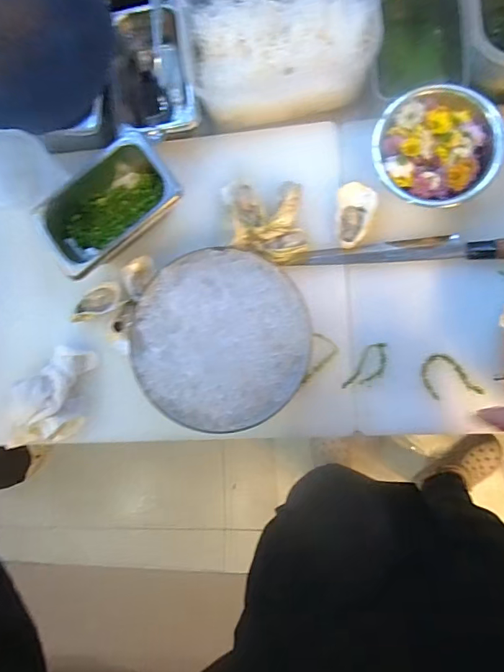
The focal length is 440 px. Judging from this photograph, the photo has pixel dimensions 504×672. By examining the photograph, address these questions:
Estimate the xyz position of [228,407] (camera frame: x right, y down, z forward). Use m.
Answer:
(-0.028, 0.083, 0.512)

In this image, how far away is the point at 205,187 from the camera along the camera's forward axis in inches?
22.54

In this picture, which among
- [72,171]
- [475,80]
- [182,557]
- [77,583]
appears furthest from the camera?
[182,557]

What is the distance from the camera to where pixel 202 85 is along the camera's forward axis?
1.781 feet

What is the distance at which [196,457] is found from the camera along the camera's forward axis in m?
1.442

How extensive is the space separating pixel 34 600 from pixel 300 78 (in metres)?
1.258

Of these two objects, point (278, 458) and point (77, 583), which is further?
point (278, 458)

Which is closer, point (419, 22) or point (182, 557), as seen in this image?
point (419, 22)

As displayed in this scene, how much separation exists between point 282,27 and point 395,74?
17.5cm

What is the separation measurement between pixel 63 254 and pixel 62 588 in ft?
3.218

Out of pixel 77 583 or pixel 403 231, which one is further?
pixel 77 583

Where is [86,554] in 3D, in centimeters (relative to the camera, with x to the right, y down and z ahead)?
(-53.5, 70.5, 142.1)

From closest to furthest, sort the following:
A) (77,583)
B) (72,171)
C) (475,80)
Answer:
(475,80)
(72,171)
(77,583)

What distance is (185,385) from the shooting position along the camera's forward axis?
51.7cm

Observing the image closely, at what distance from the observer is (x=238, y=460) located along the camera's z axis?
1420 millimetres

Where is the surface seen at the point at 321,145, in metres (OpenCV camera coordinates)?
(0.090, -0.247, 0.569)

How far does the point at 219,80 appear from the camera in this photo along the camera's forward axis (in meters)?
0.537

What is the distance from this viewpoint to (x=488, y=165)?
492 millimetres

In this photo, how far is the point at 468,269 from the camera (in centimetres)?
53.5

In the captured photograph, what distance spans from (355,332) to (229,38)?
1.292ft

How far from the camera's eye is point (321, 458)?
132.2 cm

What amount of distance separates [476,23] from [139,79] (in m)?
0.419

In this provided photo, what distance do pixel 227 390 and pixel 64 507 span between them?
47.86 inches
